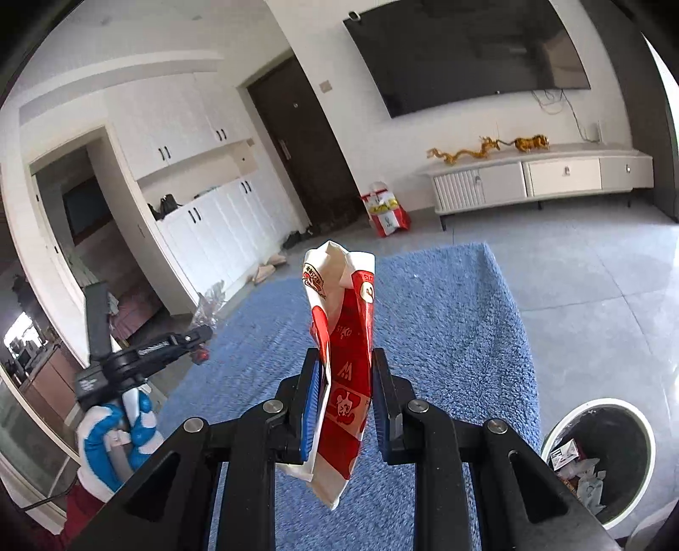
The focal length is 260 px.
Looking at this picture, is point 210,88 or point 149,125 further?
point 210,88

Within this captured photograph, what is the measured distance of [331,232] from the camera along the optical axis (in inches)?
101.33

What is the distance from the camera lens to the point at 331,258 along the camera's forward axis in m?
0.14

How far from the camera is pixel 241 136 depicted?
2.37 m

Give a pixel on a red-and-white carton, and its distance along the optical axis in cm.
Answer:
[344,339], 11.7 cm

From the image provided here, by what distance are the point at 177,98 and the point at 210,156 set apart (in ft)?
2.58

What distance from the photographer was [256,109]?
2376 millimetres

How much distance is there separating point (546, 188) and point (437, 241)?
831 millimetres

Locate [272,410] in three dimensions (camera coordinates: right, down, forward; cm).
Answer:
(-2.4, 4.0, 7.7)

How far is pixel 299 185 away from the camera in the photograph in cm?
286.3

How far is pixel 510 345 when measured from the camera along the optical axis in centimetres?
24.2

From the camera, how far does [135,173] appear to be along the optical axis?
1394 mm

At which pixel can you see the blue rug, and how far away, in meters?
[446,322], 0.322 meters

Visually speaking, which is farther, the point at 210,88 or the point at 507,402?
the point at 210,88

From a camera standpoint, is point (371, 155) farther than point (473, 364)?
Yes

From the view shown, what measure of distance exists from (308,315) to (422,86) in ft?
5.55

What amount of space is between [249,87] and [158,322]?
3.04 metres

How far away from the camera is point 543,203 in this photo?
137.2cm

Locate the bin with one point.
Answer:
(603, 462)

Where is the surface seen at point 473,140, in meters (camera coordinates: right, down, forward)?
(0.861, -0.997, 1.401)
